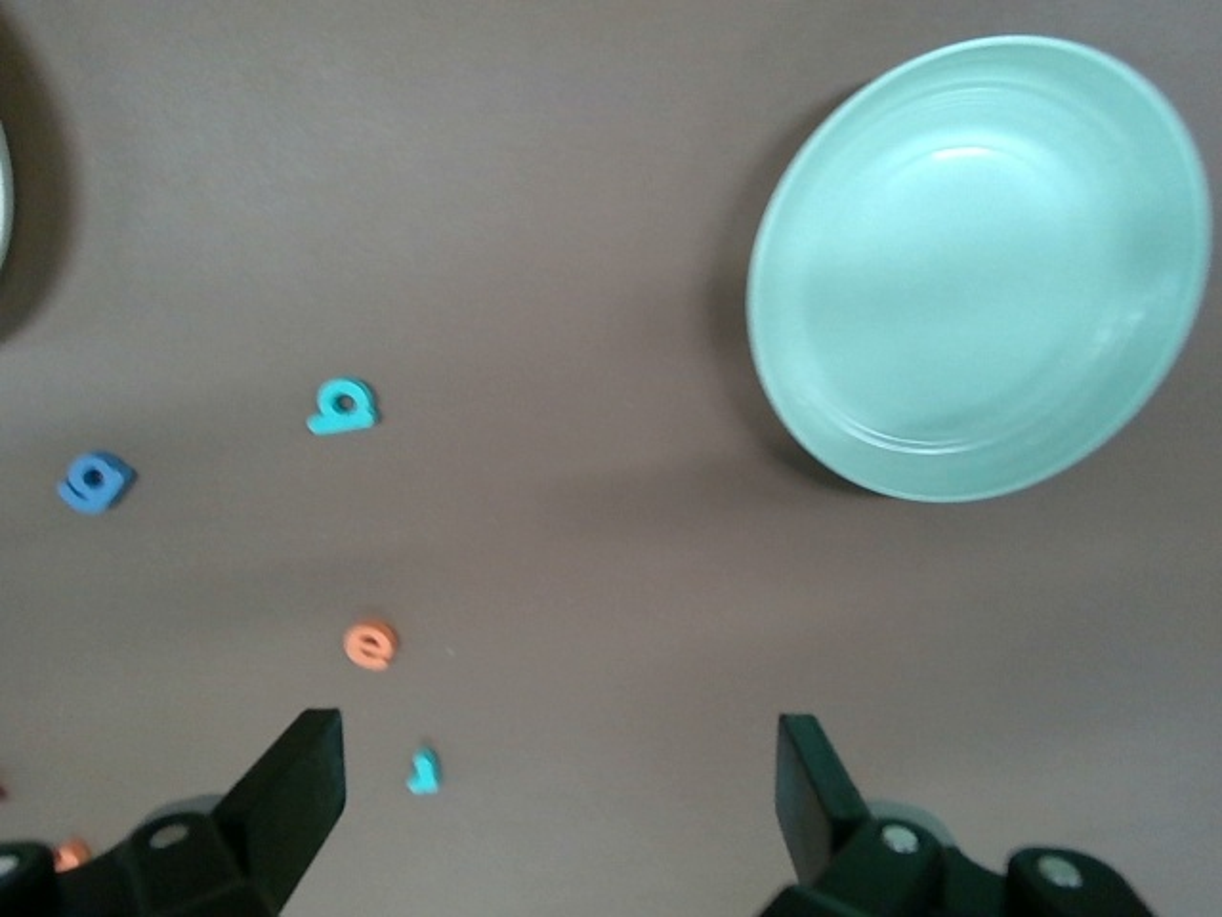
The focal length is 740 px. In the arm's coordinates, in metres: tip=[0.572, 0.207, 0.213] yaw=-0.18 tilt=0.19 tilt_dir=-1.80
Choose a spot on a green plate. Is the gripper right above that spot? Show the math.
Green plate: pixel (982, 256)
Spot straight below the gripper: (593, 449)
Error right in the picture ≈ 0.180 m
Error up in the picture ≈ 0.092 m
Picture right, in the arm's axes = (cos(yaw), sin(yaw)) = (cos(-0.18), sin(-0.18)) = (0.984, -0.179)
Picture up, in the arm's axes = (-sin(yaw), cos(yaw)) = (0.179, 0.984)
Move = error right × picture right + error up × picture up = 0.180 × (0.984, -0.179) + 0.092 × (0.179, 0.984) = (0.194, 0.058) m
Target = tip + move = (0.572, 0.207) + (0.194, 0.058) = (0.766, 0.265) m
Distance to move = √(0.194² + 0.058²) = 0.202 m
Lined up (within 0.02 m)? 0.202 ≥ 0.02, so no
